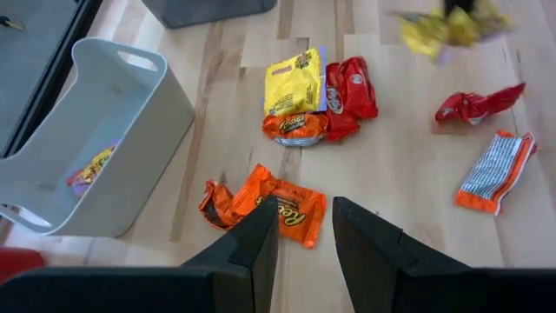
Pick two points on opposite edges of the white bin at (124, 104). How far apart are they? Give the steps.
Real span: about 19.4 cm
Opposite edges: (41, 233), (150, 52)
Apparent span = sqrt((150 - 41)^2 + (233 - 52)^2) = 211 px
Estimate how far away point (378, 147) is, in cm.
28.9
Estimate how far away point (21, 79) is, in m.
1.818
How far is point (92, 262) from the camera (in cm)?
29.6
